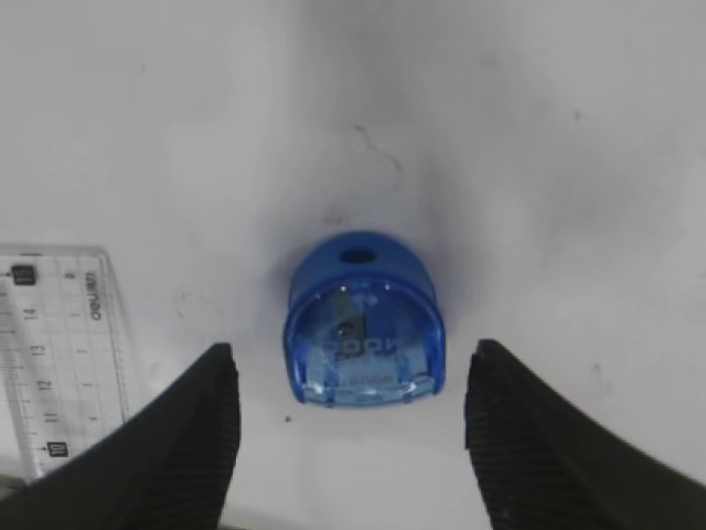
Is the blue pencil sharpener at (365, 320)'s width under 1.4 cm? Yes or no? no
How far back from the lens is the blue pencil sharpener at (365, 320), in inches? 4.5
